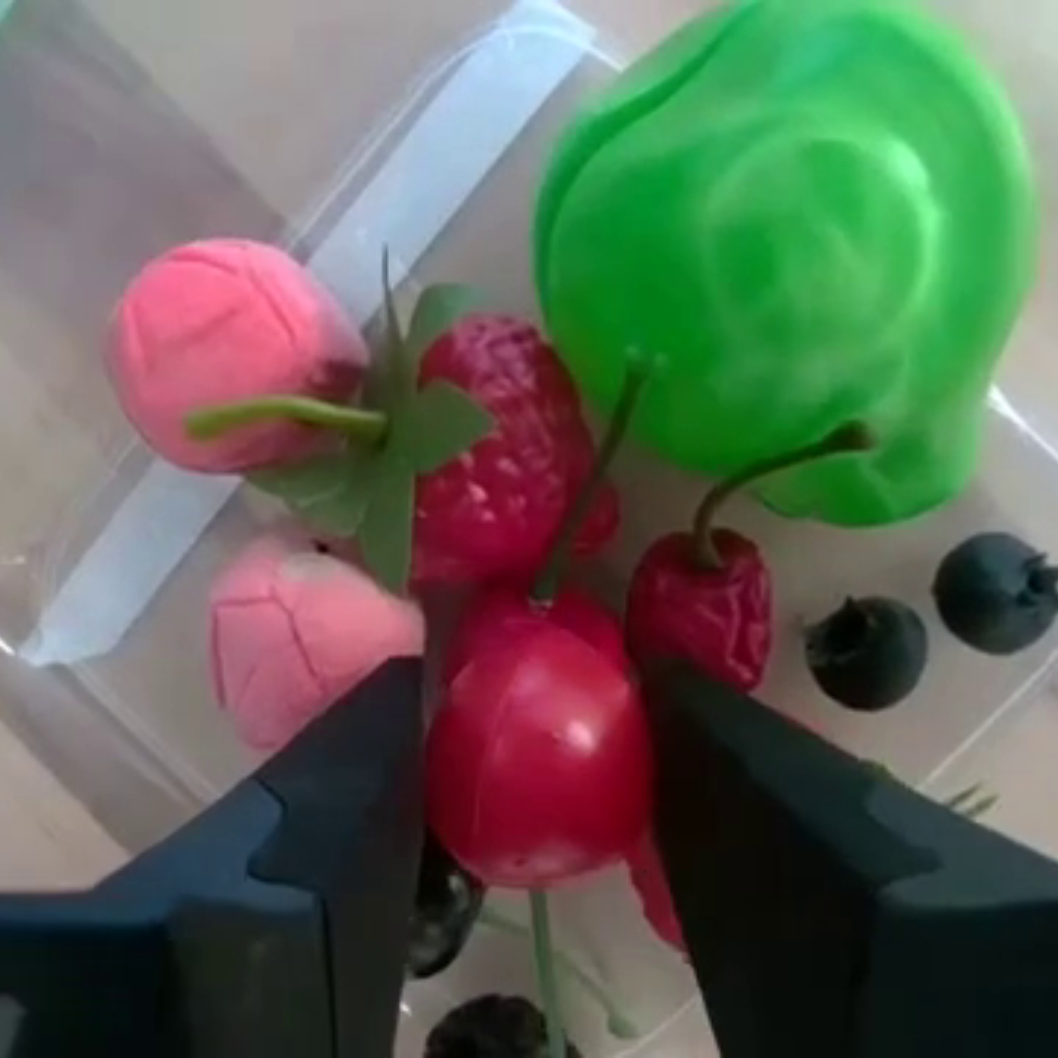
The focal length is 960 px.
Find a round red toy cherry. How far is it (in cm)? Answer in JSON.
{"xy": [536, 747], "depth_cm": 9.3}
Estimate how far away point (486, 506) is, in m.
0.10
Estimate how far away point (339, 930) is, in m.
0.06
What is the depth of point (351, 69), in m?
0.13
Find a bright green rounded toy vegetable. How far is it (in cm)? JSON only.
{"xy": [786, 251], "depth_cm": 7.9}
